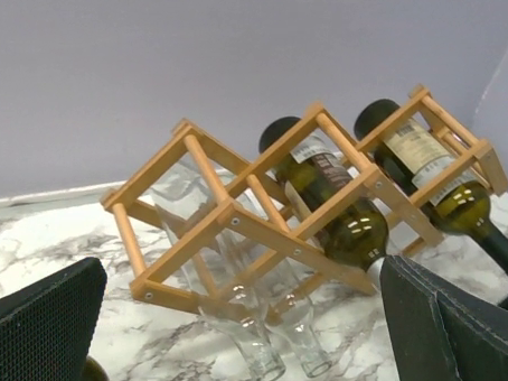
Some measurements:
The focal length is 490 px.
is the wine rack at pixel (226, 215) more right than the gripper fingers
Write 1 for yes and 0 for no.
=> 0
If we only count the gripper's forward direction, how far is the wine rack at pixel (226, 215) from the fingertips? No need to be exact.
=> about 17 cm
